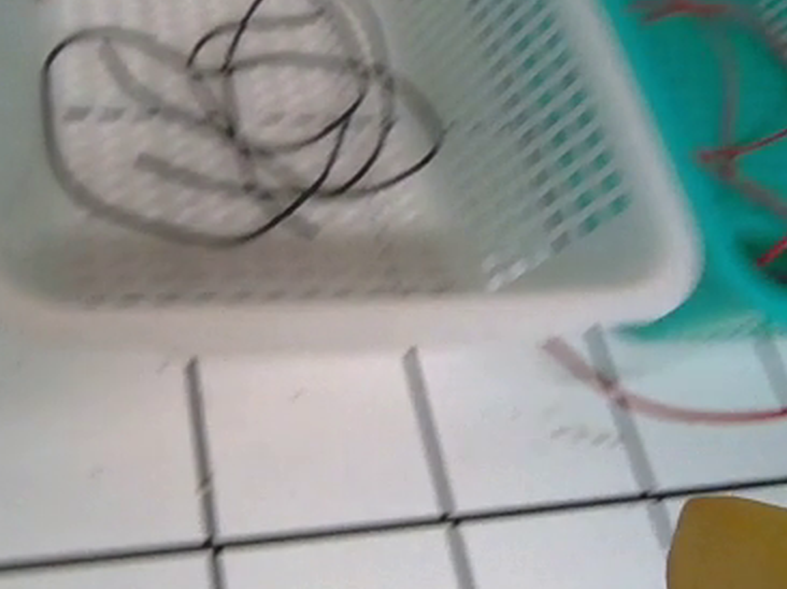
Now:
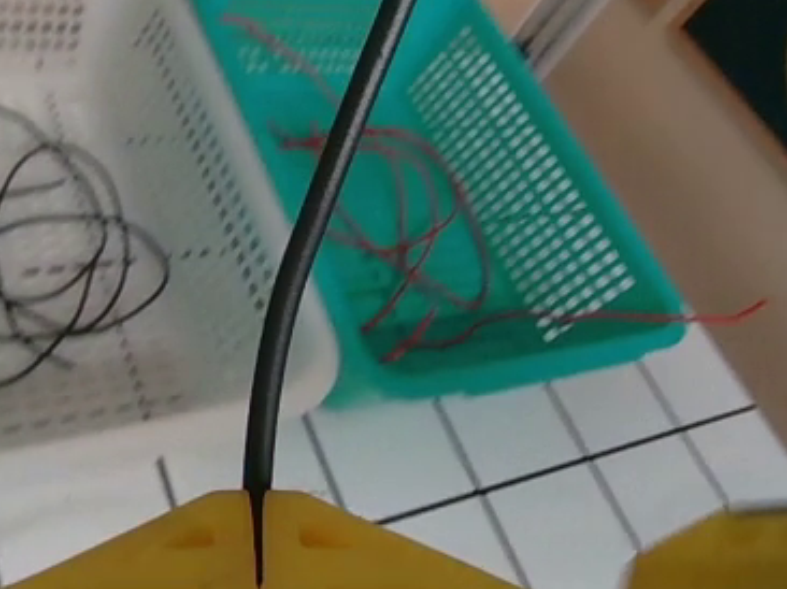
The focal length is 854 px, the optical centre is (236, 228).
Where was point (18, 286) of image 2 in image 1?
[257, 132]
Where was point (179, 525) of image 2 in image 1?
on the gripper
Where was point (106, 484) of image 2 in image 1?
[346, 382]
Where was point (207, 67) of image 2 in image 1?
out of view
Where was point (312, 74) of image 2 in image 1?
out of view
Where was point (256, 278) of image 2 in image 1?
[575, 142]
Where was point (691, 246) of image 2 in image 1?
out of view
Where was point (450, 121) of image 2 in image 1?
out of view
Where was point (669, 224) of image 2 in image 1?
out of view
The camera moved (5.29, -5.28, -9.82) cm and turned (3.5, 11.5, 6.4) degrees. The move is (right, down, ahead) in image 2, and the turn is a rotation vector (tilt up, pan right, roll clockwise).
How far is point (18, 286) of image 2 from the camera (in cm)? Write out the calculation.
Same point in image 1: (257, 132)
Lens distortion: small
Corrected for the turn = (257, 132) rotated by (-3.5, -11.5, -6.4) degrees = (77, 191)
Parallax in y = 191 - 286 = -95 px
Pixels from centre = 191 - 228 = -37 px
Depth = (focal length · move down - pixels from centre · move ahead) / parallax = (854 · (-5.28) - (-37) · (-9.82)) / (-95) = (-4509.12 - 363.34) / (-95) = -4872.46 / (-95) = 51.3 cm
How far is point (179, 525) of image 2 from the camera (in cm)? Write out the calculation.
Same point in image 1: it moves with the camera, so can't triangulate
Estimated depth ≈ 8.3 cm
